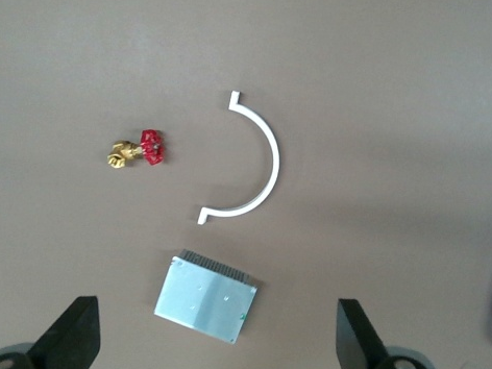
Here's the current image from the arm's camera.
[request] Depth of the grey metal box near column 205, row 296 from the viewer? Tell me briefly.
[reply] 594 mm.
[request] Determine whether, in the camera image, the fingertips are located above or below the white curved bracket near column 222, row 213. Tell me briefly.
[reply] In the camera image, the fingertips are below the white curved bracket near column 222, row 213.
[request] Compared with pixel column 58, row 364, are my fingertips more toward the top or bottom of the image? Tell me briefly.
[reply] The fingertips are closer to the top edge than pixel column 58, row 364.
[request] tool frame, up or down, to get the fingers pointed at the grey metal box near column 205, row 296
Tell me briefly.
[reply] The gripper should go down.
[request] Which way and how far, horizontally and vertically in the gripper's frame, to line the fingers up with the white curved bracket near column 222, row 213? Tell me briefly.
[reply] Move 20 mm to the left and 39 mm down.
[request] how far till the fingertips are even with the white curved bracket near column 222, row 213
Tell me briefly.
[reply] 416 mm from the fingertips.
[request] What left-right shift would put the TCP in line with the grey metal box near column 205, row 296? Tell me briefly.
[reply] 45 mm to the left, roughly.
